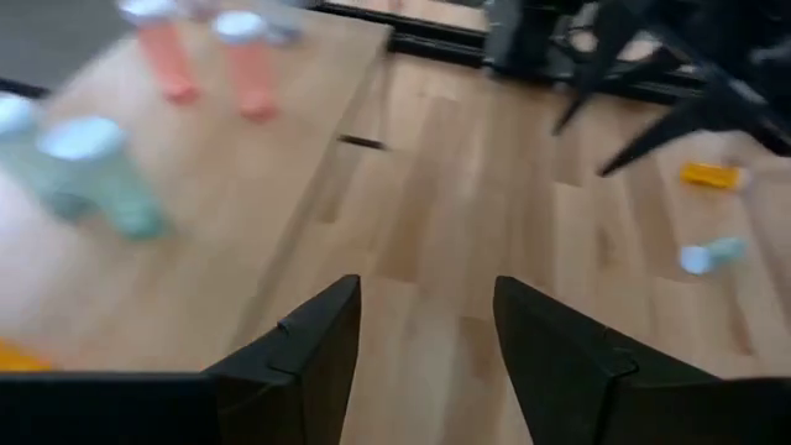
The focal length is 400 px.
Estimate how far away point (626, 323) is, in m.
0.36
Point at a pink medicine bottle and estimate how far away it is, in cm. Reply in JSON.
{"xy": [150, 17], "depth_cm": 23.0}
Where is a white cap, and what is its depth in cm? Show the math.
Position in the image: (240, 25)
Opposite edges: (213, 27), (266, 27)
Apparent size = 266 - 213 = 53 px
Real size ≈ 2.9 cm
Distance = focal length · real size / apparent size = 400 · 2.9 / 53 = 21.9 cm
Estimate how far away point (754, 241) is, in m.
0.43
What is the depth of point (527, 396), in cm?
8.6
